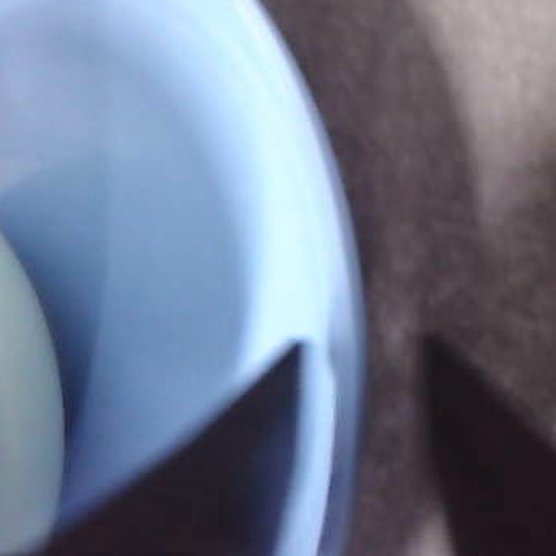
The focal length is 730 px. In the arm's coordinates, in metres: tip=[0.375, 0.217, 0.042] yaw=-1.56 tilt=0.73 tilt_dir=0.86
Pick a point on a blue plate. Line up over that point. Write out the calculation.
Blue plate: at (43, 33)
Spot straight below the gripper: (366, 360)
Gap right in the image ≈ -0.086 m
Gap up in the image ≈ 0.067 m
Image right, in the arm's axes = (cos(yaw), sin(yaw)) = (cos(-1.56), sin(-1.56)) = (0.011, -1.000)
Image up, in the arm's axes = (-sin(yaw), cos(yaw)) = (1.000, 0.011)
Move = gap right × image right + gap up × image up = -0.086 × (0.011, -1.000) + 0.067 × (1.000, 0.011) = (0.066, 0.087) m
Goal = tip + move = (0.375, 0.217) + (0.066, 0.087) = (0.441, 0.304) m
Length of the move = √(0.066² + 0.087²) = 0.109 m
Already lined up (within 0.02 m)? 0.109 ≥ 0.02, so no
